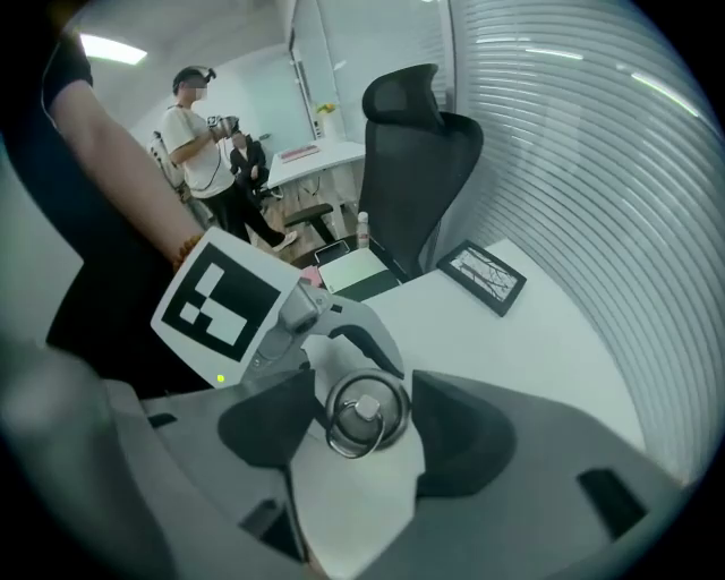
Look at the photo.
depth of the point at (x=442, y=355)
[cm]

23.1 cm.

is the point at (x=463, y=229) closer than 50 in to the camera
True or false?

True.

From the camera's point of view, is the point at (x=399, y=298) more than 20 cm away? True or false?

True.

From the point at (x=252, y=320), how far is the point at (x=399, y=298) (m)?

0.241 m.

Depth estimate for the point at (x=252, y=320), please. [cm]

8.8 cm.

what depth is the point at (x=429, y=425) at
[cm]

6.6 cm.

